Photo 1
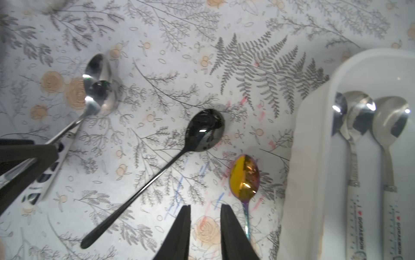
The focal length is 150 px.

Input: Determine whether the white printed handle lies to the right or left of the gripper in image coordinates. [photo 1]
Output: right
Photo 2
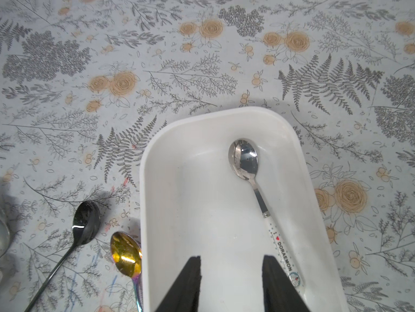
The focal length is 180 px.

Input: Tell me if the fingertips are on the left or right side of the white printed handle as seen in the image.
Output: left
